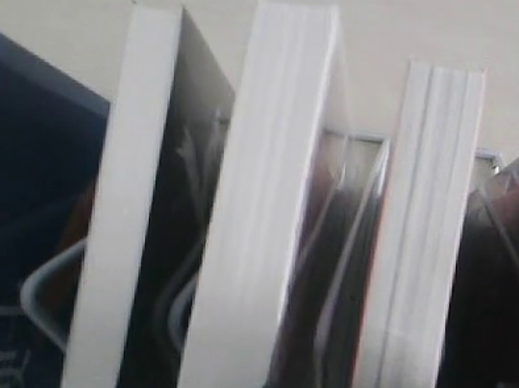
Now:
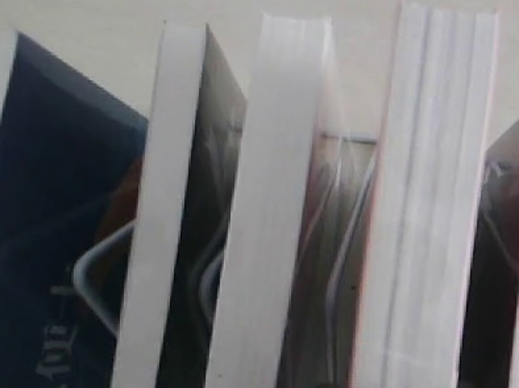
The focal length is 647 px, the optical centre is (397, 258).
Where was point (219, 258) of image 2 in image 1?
[194, 277]
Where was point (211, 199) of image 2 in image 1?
[186, 213]
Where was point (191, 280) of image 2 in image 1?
[157, 311]
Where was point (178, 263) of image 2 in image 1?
[140, 293]
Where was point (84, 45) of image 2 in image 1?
[69, 24]
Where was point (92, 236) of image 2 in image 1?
[52, 245]
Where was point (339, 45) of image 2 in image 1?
[344, 34]
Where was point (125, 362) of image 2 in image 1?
out of view
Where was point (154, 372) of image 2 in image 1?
out of view
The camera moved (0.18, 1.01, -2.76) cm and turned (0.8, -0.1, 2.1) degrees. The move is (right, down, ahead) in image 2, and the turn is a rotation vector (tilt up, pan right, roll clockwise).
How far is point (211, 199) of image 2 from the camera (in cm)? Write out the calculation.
Match in image 1: (186, 213)
Lens distortion: small
Without the rotation = (186, 213) rotated by (-0.8, 0.1, -2.1) degrees = (186, 230)
Parallax in y = 230 - 199 = 31 px
Pixels from centre = 230 - 258 = -28 px
Depth = (focal length * move down - pixels from centre * move ahead) / parallax = (647 * 1.01 - (-28) * (-2.76)) / 31 = (653.47 - 77.28) / 31 = 576.19 / 31 = 18.6 cm
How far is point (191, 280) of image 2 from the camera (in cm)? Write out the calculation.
Match in image 1: (157, 311)
Lens distortion: small
Without the rotation = (157, 311) rotated by (-0.8, 0.1, -2.1) degrees = (160, 329)
Parallax in y = 329 - 280 = 49 px
Pixels from centre = 329 - 258 = 71 px
Depth = (focal length * move down - pixels from centre * move ahead) / parallax = (647 * 1.01 - 71 * (-2.76)) / 49 = (653.47 - (-195.96)) / 49 = 849.43 / 49 = 17.3 cm
